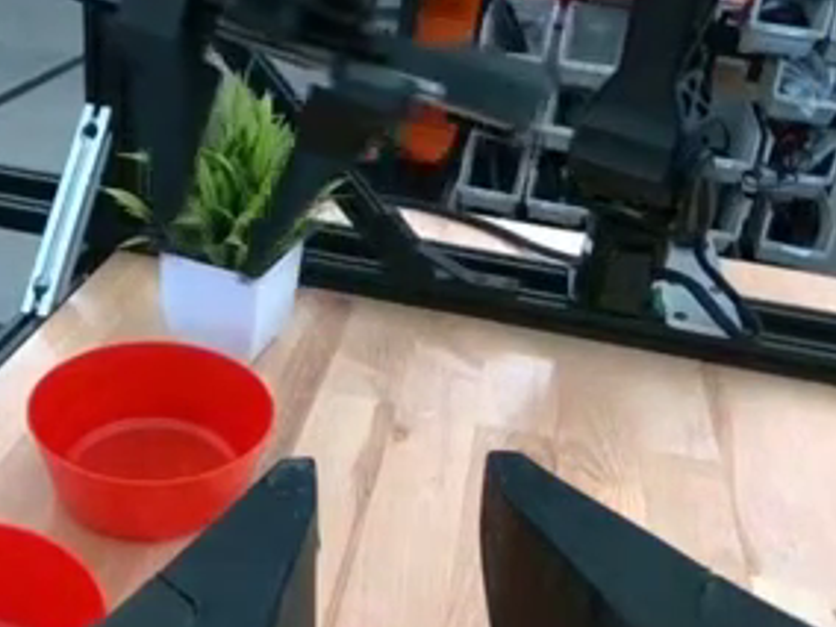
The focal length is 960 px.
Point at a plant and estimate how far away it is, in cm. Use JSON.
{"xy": [245, 148], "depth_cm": 52.3}
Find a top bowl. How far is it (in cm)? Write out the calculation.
Pixel: (154, 410)
Endpoints: (39, 441), (266, 441)
Apparent size = 266 − 39 = 227 px
Real size ≈ 11.2 cm
Distance = focal length × real size ÷ apparent size = 960 × 11.2 ÷ 227 = 47.4 cm
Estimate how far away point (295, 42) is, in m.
0.303
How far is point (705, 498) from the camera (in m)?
0.507
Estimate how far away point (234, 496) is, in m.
0.454
